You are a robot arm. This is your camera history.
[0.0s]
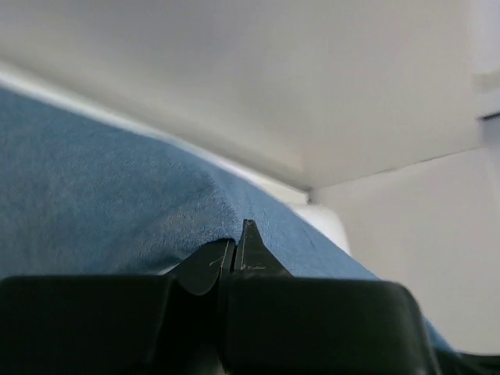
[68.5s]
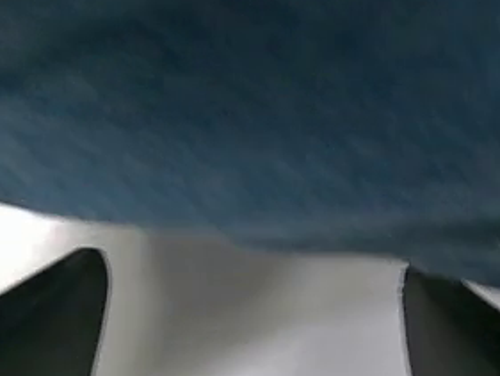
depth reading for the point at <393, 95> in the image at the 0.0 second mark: 60.4 cm
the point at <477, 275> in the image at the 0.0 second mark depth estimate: 85.8 cm
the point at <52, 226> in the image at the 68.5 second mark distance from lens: 16.7 cm
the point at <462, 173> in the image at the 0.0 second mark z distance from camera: 92.1 cm
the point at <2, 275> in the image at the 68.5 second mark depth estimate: 16.8 cm
